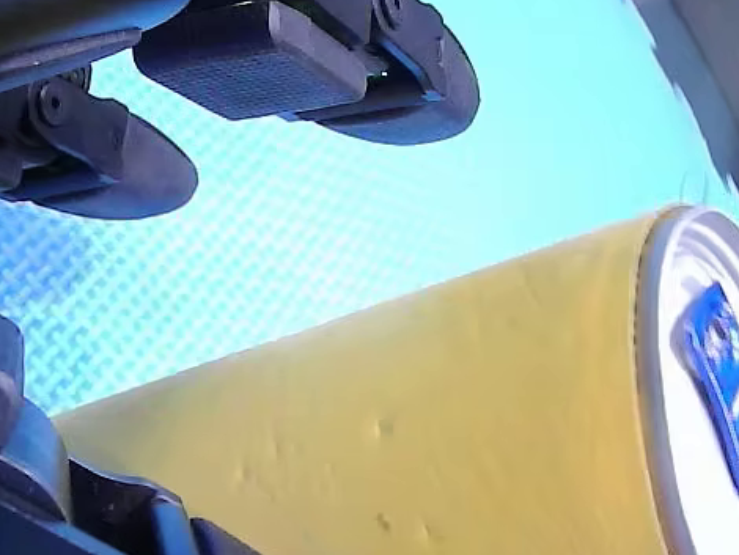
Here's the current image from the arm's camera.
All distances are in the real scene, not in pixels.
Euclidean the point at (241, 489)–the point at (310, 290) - 13.8 centimeters
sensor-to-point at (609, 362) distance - 10.1 centimeters
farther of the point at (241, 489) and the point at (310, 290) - The point at (310, 290)
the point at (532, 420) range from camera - 10.5 centimeters
